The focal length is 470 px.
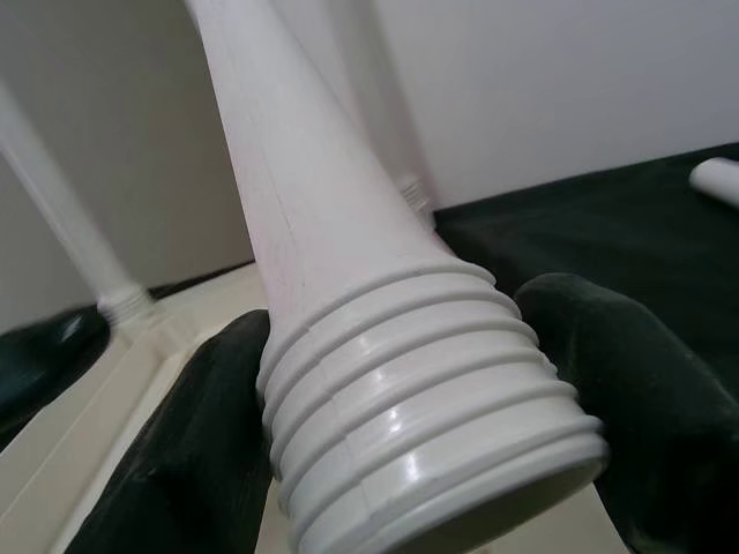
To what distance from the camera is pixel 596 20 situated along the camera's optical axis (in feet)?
1.34

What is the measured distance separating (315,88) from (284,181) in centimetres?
3.5

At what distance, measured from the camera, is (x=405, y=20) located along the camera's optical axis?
1.530ft

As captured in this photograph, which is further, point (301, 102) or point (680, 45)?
point (680, 45)

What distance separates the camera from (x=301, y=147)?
9.6 cm

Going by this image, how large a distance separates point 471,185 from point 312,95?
1.383ft

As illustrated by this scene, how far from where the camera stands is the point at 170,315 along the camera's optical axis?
19.05 inches

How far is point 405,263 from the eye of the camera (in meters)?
0.07

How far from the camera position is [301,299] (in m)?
0.07

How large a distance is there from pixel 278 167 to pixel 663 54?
44.2 centimetres

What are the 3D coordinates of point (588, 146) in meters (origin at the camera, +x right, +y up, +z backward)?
(0.212, 0.123, -0.451)

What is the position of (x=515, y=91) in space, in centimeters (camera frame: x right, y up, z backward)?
(14.3, 17.8, -45.8)

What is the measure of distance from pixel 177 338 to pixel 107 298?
0.360 ft

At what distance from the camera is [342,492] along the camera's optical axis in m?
0.06

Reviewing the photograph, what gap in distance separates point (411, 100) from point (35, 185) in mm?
388

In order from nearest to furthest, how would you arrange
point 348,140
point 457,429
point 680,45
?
point 457,429 < point 348,140 < point 680,45

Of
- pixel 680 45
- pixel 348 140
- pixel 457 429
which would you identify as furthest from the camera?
pixel 680 45

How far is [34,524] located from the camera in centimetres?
23.8

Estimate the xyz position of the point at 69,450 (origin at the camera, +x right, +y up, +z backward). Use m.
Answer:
(-0.192, -0.114, -0.295)

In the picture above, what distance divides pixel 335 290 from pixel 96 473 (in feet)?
0.91

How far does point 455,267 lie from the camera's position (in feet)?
0.23

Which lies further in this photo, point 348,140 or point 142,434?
point 348,140

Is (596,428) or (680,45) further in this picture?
(680,45)
